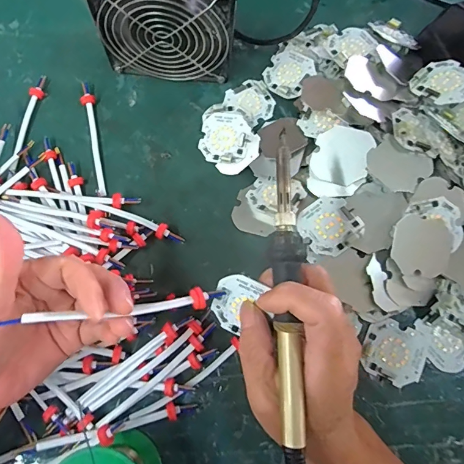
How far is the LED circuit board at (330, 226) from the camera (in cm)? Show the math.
Opposite edges: (308, 247), (352, 211)
Actual size ≈ 4.8 cm
Size in the image = √((352 - 308)² + (247 - 211)²) = 57 px
Focal length ≈ 390 px
Distance from the camera = focal length × actual size / size in the image = 390 × 4.8 / 57 = 32.8 cm
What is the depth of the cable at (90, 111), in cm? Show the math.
Opposite edges: (86, 84), (98, 194)
Actual size ≈ 10.7 cm
Size in the image = √((98 - 86)² + (194 - 84)²) = 111 px
Distance from the camera = focal length × actual size / size in the image = 390 × 10.7 / 111 = 37.6 cm
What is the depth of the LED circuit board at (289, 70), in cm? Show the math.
Opposite edges: (302, 53), (276, 95)
Actual size ≈ 4.9 cm
Size in the image = √((302 - 276)² + (95 - 53)²) = 49 px
Distance from the camera = focal length × actual size / size in the image = 390 × 4.9 / 49 = 39.0 cm
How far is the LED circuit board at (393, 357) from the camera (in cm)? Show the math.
Opposite edges: (364, 338), (424, 367)
Actual size ≈ 5.3 cm
Size in the image = √((424 - 364)² + (367 - 338)²) = 67 px
Distance from the camera = focal length × actual size / size in the image = 390 × 5.3 / 67 = 30.9 cm
